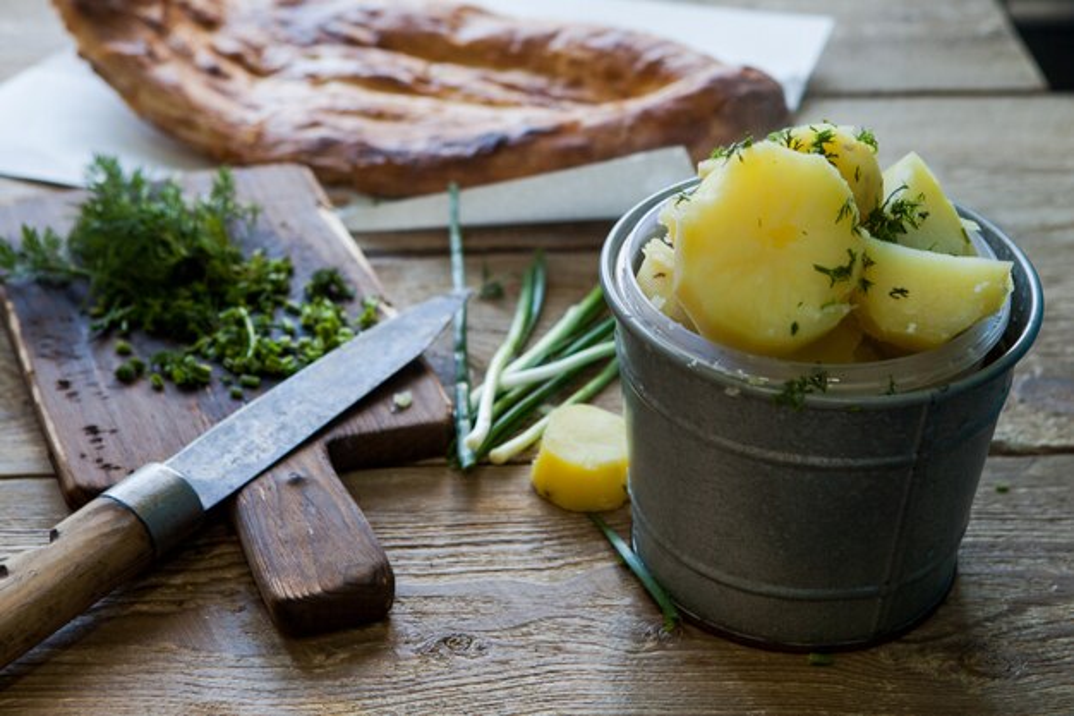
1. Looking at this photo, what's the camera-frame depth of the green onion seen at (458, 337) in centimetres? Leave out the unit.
80.1
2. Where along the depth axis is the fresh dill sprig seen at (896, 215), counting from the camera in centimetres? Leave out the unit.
61.2
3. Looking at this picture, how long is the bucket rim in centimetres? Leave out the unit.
13.2
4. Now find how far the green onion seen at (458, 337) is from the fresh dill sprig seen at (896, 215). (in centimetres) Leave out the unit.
23.9
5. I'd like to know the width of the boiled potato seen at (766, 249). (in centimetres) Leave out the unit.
5.6
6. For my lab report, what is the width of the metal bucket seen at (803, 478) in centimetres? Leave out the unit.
14.6
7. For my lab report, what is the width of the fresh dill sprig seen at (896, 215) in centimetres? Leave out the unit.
1.2
